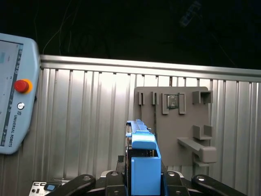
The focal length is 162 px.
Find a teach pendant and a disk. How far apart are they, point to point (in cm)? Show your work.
Teach pendant: at (16, 94), depth ≈ 39.9 cm
Disk: at (144, 157), depth ≈ 10.9 cm
Difference across the image ≈ 30.0 cm
Depth difference = 39.9 − 10.9 = 29.0 cm
Total distance = √(difference across the image² + depth difference²) = √(30.0² + 29.0²) = 41.7 cm
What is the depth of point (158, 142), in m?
0.44
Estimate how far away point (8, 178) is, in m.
0.43
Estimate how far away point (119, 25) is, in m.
1.29
